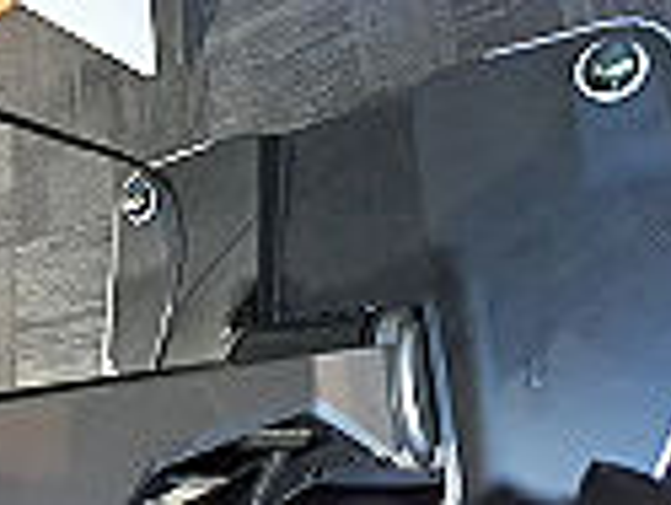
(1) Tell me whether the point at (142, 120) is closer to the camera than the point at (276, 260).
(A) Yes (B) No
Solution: (B) No
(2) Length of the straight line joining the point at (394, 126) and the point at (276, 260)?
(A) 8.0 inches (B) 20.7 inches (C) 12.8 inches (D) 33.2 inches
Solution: (A) 8.0 inches
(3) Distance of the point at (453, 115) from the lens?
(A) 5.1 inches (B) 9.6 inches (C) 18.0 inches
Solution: (C) 18.0 inches
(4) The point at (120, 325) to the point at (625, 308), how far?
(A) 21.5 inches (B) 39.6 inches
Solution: (A) 21.5 inches
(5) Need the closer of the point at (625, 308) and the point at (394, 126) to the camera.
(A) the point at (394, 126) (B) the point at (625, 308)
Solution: (B) the point at (625, 308)
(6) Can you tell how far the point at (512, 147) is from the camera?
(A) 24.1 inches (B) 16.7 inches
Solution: (B) 16.7 inches
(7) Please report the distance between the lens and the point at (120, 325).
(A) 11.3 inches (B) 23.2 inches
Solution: (B) 23.2 inches
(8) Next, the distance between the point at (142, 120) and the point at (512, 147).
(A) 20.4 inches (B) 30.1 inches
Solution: (B) 30.1 inches
